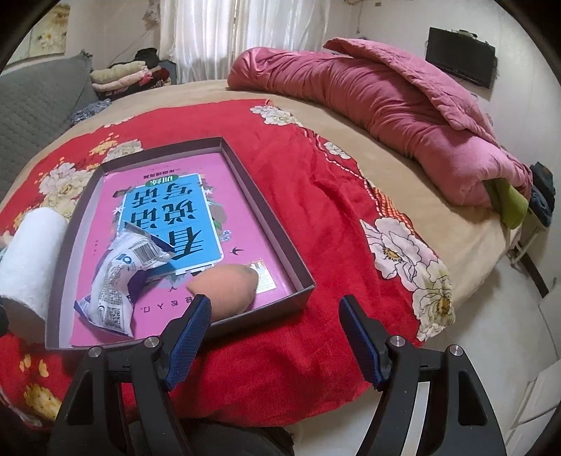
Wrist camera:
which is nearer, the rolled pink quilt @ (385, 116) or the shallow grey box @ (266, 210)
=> Going with the shallow grey box.
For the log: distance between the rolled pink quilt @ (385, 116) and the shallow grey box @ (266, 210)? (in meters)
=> Roughly 0.458 meters in a straight line.
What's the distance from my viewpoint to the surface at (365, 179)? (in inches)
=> Its depth is about 12.9 inches.
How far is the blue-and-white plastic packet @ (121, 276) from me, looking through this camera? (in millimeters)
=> The camera is 127 millimeters from the blue-and-white plastic packet @ (121, 276).
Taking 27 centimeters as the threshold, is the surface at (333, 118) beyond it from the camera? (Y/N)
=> Y.
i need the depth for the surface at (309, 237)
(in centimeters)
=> Close to 21.7 centimeters.
